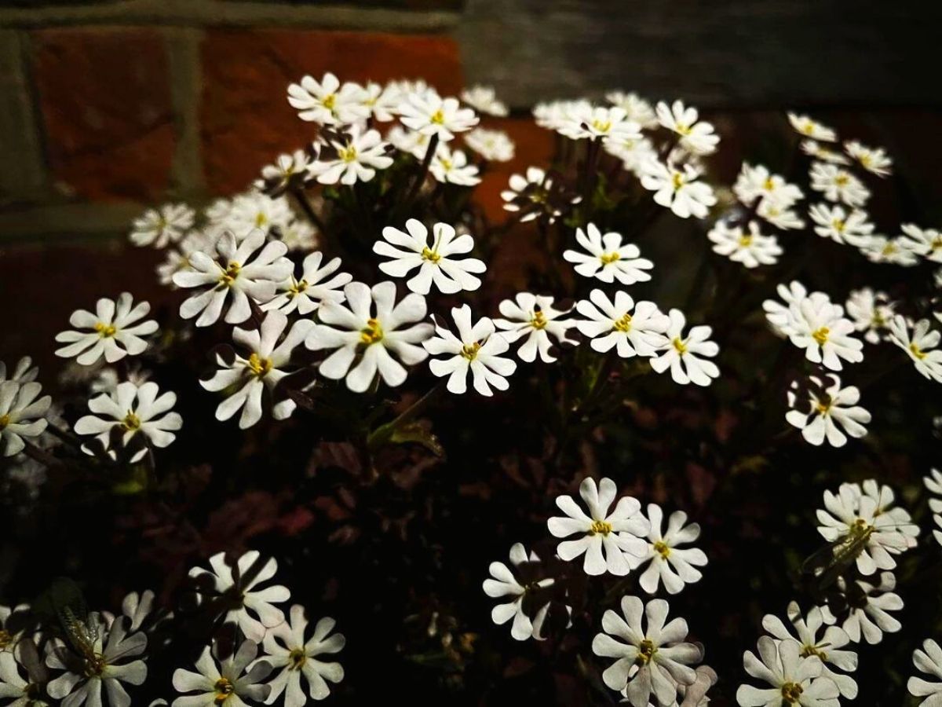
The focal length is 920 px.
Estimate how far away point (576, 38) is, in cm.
37.4
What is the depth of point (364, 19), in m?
0.35
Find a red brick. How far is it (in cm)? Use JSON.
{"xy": [282, 62], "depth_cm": 35.1}
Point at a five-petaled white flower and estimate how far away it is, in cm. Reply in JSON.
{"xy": [370, 335], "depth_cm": 20.9}
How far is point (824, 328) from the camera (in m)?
0.26
